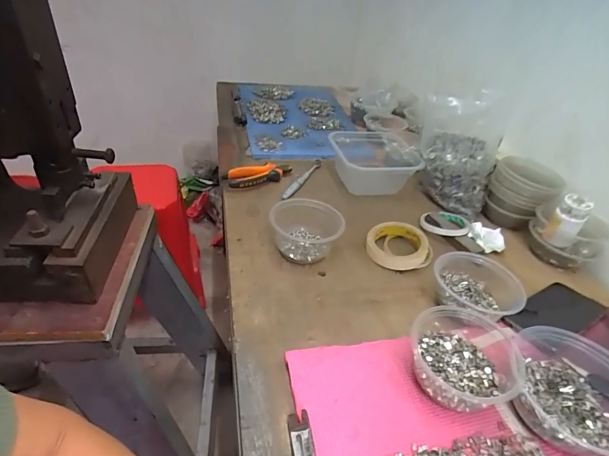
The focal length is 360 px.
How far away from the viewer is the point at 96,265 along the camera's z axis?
1.690 feet

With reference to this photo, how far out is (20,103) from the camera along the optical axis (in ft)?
1.36

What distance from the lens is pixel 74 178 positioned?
49.7cm

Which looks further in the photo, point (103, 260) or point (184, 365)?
point (184, 365)

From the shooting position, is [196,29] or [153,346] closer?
[196,29]

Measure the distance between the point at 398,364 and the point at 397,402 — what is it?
47 millimetres

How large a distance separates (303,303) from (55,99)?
400 mm

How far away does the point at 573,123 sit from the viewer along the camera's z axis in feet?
2.41

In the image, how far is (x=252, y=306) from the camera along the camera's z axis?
483 mm

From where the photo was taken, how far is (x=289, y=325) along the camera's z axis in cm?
46.6

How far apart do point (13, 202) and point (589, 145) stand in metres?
0.98

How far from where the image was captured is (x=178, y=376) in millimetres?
1088

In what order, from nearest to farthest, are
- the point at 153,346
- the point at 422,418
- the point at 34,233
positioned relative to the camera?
1. the point at 422,418
2. the point at 34,233
3. the point at 153,346

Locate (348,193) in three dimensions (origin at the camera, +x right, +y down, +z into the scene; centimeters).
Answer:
(9.4, -7.3, 75.4)

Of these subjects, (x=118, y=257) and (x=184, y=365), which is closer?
(x=118, y=257)

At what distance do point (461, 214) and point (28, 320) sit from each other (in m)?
0.74

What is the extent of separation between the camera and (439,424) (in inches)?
14.87

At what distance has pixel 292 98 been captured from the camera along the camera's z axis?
1152 millimetres

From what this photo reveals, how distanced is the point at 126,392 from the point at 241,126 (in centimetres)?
66.2

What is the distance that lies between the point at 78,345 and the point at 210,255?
1.07m

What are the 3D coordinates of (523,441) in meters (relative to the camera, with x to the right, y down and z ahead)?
(0.226, 0.220, 0.369)

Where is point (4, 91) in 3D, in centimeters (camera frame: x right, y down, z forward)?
(-33.6, -15.3, 40.0)

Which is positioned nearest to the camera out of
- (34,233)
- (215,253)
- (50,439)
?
(50,439)
